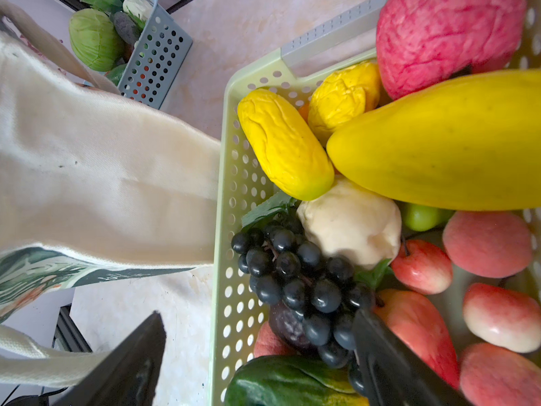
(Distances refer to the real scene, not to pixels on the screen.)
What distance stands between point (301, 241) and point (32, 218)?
0.169 m

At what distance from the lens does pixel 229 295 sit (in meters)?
0.203

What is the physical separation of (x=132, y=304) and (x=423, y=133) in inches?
19.04

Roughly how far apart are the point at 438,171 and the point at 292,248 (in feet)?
0.325

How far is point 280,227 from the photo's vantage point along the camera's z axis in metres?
0.195

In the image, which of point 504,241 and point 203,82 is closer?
point 504,241

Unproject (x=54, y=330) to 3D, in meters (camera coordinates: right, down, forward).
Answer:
(-0.580, 0.320, 0.596)

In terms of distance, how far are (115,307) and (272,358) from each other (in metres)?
0.416

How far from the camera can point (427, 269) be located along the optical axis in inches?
6.13

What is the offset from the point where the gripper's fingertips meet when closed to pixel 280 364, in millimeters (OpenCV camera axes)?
(12, 61, 70)

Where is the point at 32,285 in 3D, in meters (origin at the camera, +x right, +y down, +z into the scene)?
(-0.193, 0.063, 0.178)

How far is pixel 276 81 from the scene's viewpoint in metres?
0.212

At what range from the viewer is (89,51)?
0.405 meters

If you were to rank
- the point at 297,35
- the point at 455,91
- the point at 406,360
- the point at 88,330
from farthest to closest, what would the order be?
1. the point at 88,330
2. the point at 297,35
3. the point at 455,91
4. the point at 406,360

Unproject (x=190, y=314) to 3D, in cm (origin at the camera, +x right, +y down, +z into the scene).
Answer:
(-11.4, 14.8, 32.4)

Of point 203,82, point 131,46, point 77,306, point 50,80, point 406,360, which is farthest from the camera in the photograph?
point 77,306

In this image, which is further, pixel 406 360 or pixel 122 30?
pixel 122 30

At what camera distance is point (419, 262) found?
159 millimetres

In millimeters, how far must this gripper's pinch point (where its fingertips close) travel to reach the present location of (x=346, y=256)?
84

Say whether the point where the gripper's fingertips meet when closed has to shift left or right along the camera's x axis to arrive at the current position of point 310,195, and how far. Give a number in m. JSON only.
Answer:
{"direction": "right", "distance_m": 0.035}

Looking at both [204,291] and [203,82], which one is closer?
[204,291]

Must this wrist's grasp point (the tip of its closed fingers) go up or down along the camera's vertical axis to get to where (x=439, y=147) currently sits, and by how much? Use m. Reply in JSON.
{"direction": "up", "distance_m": 0.068}

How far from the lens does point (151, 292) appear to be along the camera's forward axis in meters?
0.380

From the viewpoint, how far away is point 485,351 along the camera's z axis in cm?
14.4

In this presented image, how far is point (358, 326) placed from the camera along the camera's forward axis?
0.096m

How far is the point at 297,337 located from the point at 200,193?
0.450 ft

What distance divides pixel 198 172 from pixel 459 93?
181 mm
